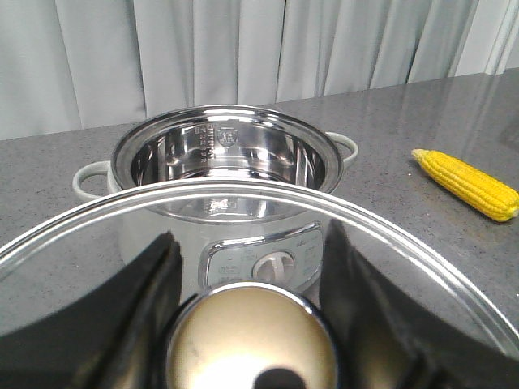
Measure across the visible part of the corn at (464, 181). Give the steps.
Physical span ≈ 4.8 cm
Opposite edges: (457, 195), (473, 167)
Span in pixels = √((473 - 457)² + (195 - 167)²) = 32 px
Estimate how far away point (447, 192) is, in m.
0.61
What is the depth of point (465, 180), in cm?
57.4
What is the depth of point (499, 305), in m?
0.43
